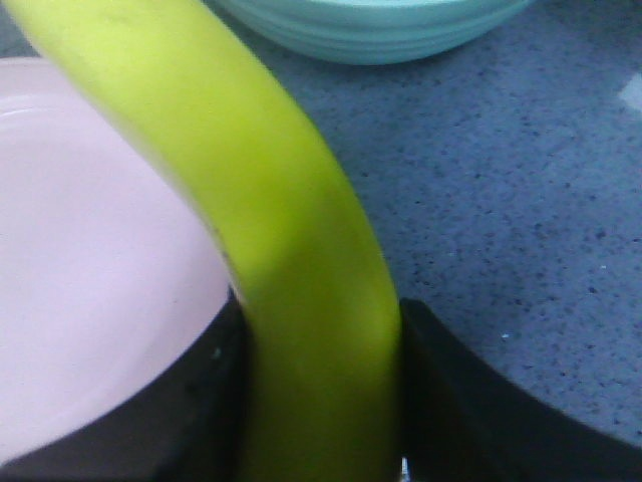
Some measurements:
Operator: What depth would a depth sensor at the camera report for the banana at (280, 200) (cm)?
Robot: 9.5 cm
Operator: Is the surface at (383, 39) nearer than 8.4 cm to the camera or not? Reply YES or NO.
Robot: NO
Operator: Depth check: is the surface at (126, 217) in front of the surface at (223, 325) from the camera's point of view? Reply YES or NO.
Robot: NO
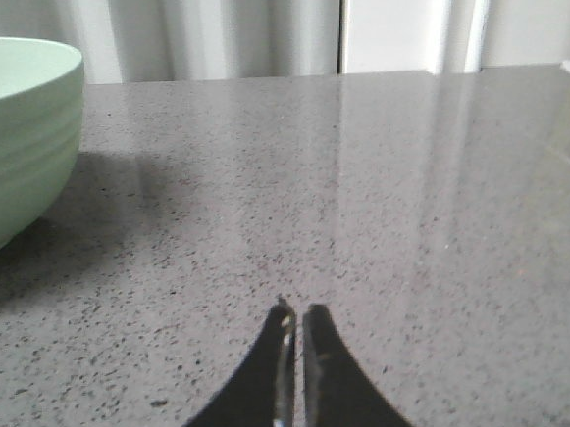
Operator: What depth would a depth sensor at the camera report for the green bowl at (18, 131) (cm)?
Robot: 21.5 cm
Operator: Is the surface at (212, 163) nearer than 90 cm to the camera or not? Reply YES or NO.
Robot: YES
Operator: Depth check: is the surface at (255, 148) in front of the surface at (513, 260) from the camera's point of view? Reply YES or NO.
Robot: NO
